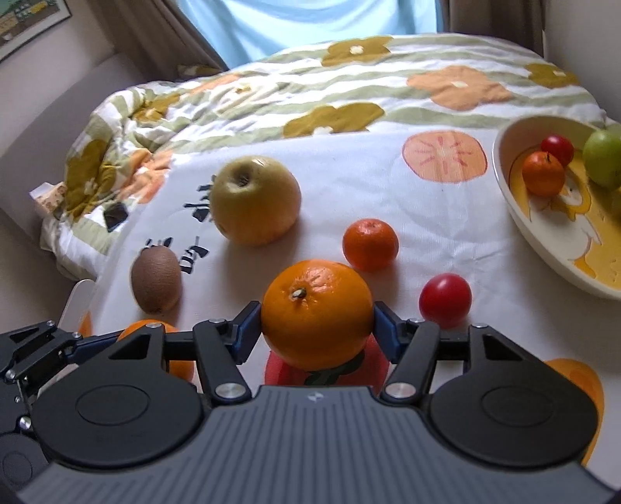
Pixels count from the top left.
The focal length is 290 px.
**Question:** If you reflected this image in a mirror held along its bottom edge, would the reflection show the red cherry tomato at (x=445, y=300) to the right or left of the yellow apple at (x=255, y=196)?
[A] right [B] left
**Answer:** [A] right

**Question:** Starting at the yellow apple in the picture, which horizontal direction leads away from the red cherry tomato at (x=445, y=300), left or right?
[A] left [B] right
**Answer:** [A] left

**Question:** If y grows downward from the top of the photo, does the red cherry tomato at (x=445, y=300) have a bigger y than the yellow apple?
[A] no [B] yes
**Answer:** [B] yes

